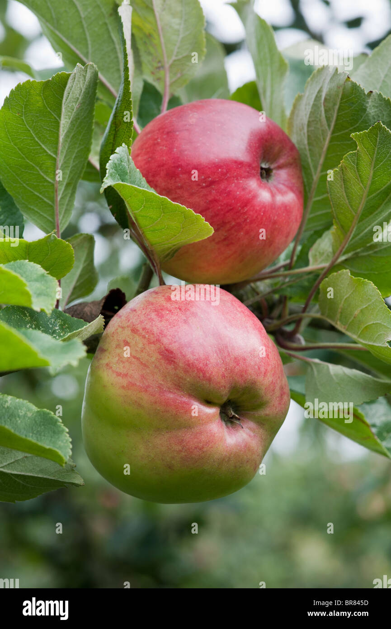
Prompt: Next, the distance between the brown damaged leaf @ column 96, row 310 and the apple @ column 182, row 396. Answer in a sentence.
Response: The brown damaged leaf @ column 96, row 310 and the apple @ column 182, row 396 are 0.06 metres apart.

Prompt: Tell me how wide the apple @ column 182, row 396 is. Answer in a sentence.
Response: A grasp on the apple @ column 182, row 396 requires a jaw opening of about 0.08 metres.

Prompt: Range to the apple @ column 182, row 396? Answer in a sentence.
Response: The apple @ column 182, row 396 is at a depth of 0.30 metres.

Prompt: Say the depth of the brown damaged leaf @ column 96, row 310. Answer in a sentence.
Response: The brown damaged leaf @ column 96, row 310 has a depth from the camera of 0.33 metres.

